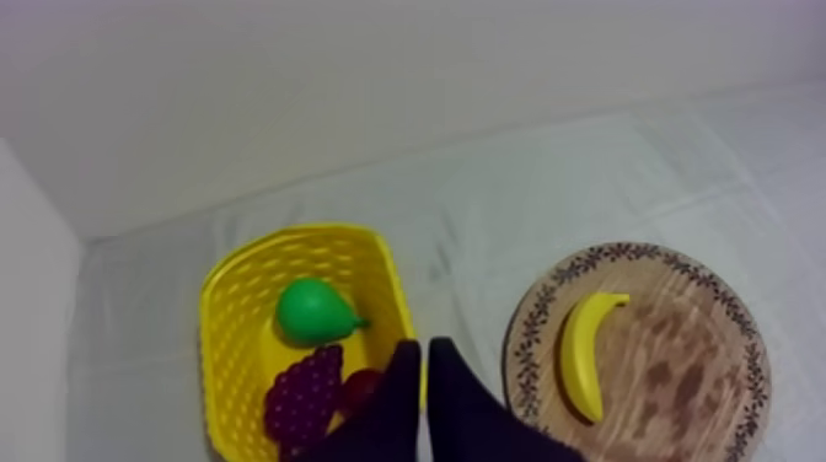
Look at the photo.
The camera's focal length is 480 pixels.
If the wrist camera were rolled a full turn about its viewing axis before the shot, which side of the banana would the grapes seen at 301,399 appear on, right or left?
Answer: Left
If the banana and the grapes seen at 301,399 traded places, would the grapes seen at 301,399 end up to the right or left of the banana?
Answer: Right
